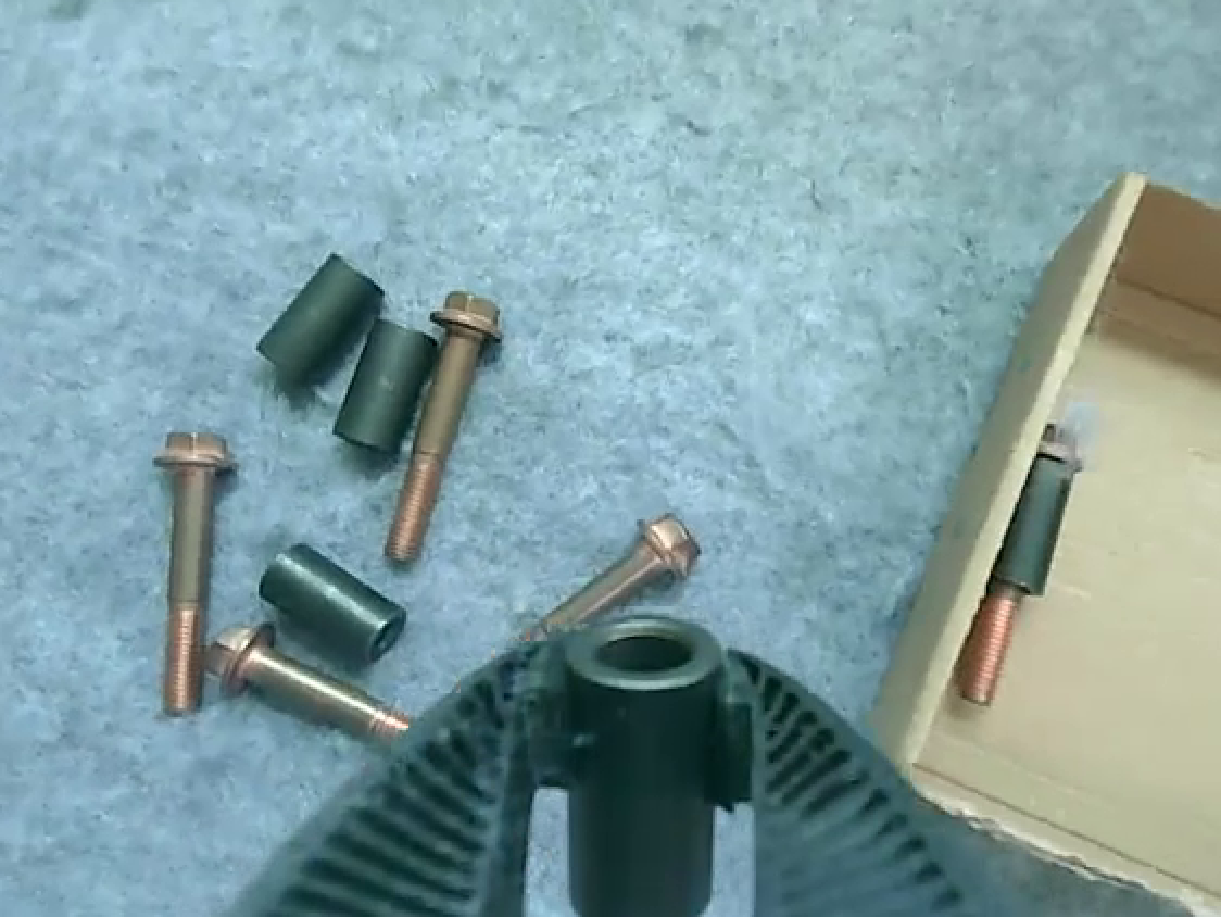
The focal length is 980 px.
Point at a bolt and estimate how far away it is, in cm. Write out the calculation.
Pixel: (194, 457)
Edges: (194, 433), (194, 709)
Size in the image = 709 − 433 = 276 px
Actual size ≈ 7.3 cm
Distance from the camera = focal length × actual size ÷ size in the image = 980 × 7.3 ÷ 276 = 25.9 cm
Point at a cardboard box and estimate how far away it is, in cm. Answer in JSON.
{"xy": [1169, 744], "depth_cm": 25.6}
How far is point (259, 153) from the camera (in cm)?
28.9
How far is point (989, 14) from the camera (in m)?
0.295
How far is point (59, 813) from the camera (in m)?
0.257
